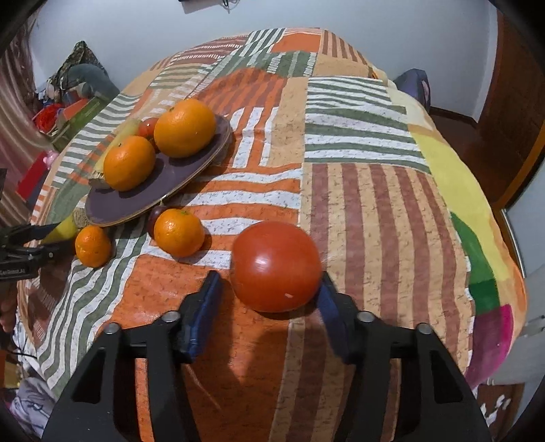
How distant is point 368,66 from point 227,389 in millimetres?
568

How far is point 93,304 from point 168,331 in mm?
108

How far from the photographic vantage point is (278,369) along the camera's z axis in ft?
0.294

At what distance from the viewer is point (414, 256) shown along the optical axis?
0.113 meters

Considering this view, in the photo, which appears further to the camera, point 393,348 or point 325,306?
point 325,306

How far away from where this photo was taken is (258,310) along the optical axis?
96 millimetres

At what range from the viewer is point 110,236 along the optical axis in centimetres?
16.4

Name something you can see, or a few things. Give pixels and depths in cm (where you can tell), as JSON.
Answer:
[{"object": "cloth-covered table", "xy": [358, 204], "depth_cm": 14.0}, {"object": "wooden door", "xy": [511, 119]}, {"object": "red tomato", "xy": [276, 267], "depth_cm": 9.0}]

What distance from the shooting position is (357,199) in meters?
0.142

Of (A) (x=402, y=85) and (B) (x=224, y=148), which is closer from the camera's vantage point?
(B) (x=224, y=148)

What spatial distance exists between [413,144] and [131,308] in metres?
0.295

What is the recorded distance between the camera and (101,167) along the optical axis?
184 mm

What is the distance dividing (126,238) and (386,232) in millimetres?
210

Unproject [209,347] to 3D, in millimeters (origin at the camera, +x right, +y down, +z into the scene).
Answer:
(-31, 67, 99)

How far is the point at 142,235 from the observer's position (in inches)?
6.31

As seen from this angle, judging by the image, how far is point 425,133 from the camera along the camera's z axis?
0.198 metres

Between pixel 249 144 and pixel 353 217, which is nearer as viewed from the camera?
pixel 353 217

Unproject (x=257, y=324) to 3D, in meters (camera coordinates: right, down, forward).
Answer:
(-0.005, 0.054, 0.106)
